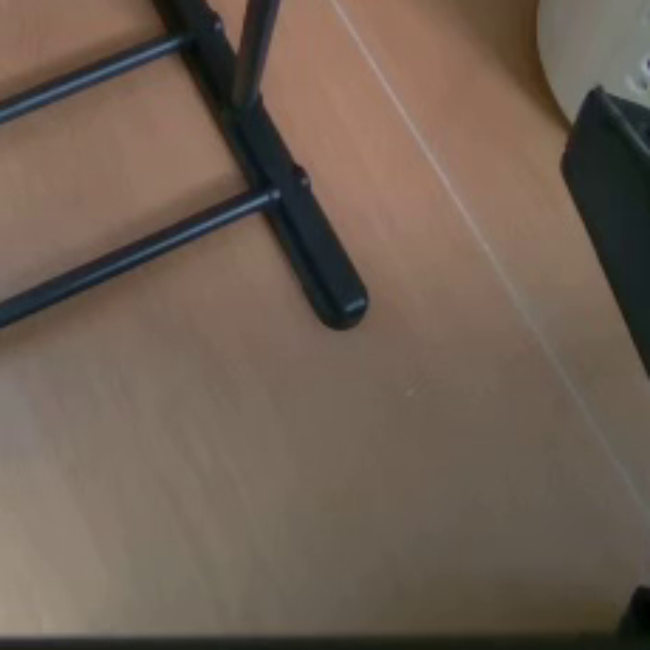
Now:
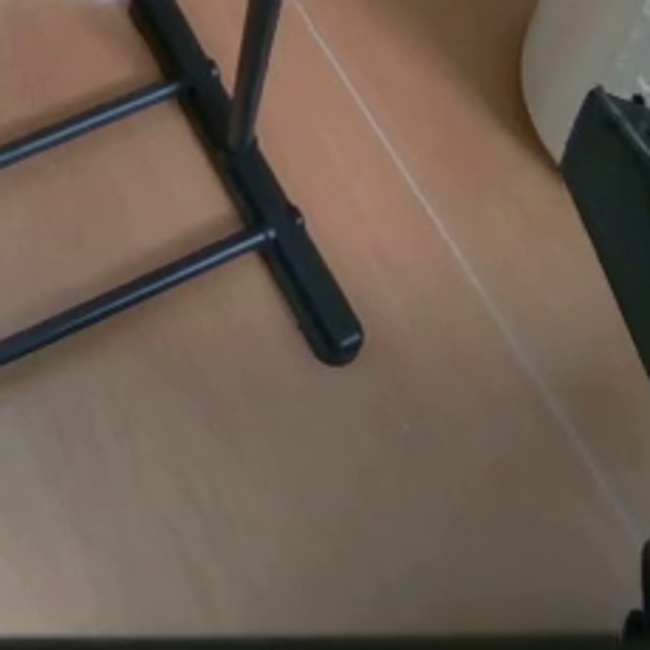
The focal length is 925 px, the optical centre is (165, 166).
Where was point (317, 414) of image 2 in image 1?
[321, 379]
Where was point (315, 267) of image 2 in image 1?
[320, 229]
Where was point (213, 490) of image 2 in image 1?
[214, 455]
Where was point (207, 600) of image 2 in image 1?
[207, 565]
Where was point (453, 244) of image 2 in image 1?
[463, 206]
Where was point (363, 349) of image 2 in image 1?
[368, 313]
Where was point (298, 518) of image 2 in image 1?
[300, 484]
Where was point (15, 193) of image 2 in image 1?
[13, 151]
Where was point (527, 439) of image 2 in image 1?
[533, 406]
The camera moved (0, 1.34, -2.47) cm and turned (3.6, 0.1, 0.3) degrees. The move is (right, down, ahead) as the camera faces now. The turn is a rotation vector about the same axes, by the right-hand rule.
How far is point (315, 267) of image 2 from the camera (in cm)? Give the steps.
Same point in image 1: (320, 229)
Lens distortion: small
Corrected for the turn = (320, 229) rotated by (-3.6, -0.1, -0.3) degrees = (320, 287)
Parallax in y = 287 - 267 = 20 px
Pixels from centre = 287 - 166 = 121 px
Depth = (focal length × move down - pixels from centre × move ahead) / parallax = (925 × 1.34 - 121 × (-2.47)) / 20 = (1239.5 - (-298.87)) / 20 = 1538.37 / 20 = 76.9 cm
